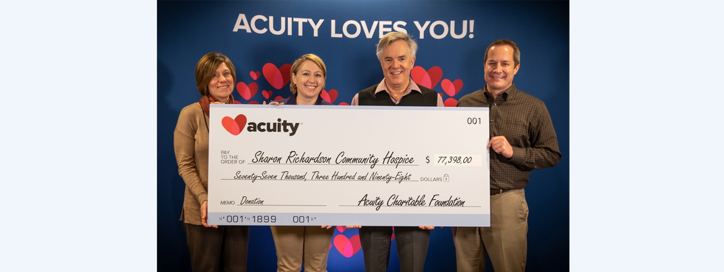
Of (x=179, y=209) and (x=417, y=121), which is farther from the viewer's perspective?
(x=179, y=209)

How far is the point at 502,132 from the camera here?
2.41m

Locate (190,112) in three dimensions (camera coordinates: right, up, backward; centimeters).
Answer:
(-102, 14, -244)

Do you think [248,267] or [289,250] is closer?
[289,250]

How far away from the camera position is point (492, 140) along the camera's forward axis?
2332mm

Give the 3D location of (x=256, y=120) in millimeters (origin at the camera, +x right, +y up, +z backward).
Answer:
(-613, 89, -2381)

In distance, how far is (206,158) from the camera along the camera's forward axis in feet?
8.07

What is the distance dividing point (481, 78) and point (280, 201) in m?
1.76

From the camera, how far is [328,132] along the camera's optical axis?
2383 millimetres

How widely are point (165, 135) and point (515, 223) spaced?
2.55 meters

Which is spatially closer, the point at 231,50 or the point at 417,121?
the point at 417,121

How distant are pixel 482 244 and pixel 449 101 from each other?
1.12 meters

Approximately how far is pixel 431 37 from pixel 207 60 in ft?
5.31

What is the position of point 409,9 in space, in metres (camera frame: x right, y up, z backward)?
(0.36, 0.95, -3.09)

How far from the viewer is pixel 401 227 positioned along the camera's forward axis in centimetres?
249

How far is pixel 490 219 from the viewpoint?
94.5 inches

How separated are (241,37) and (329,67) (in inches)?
27.2

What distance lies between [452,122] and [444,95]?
80cm

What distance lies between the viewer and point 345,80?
10.3ft

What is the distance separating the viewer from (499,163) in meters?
2.41

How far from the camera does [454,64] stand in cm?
311
